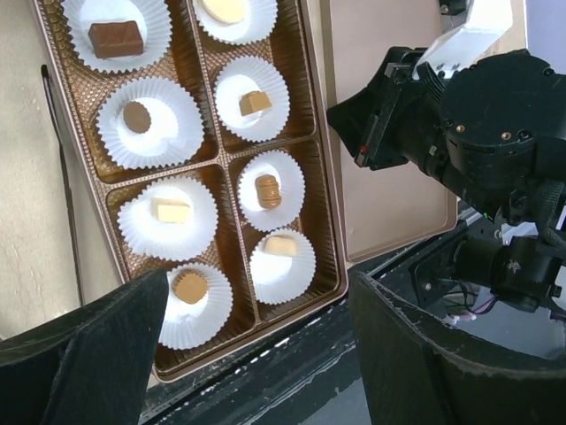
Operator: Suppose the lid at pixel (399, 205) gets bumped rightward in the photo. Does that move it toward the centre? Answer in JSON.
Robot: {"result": "no"}
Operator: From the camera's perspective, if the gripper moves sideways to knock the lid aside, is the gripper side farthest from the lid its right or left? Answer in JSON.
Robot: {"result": "left"}
